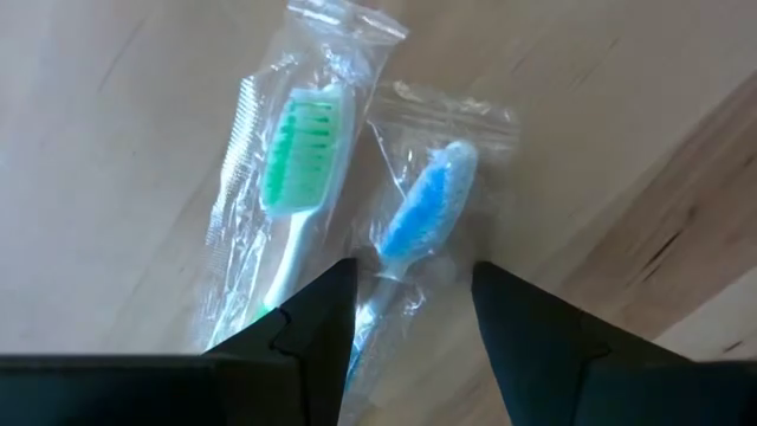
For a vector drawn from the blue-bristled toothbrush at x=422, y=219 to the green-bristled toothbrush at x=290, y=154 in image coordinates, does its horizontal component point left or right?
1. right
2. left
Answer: 2. left
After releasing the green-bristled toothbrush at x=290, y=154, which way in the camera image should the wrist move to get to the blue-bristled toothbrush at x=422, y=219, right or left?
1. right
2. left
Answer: 1. right
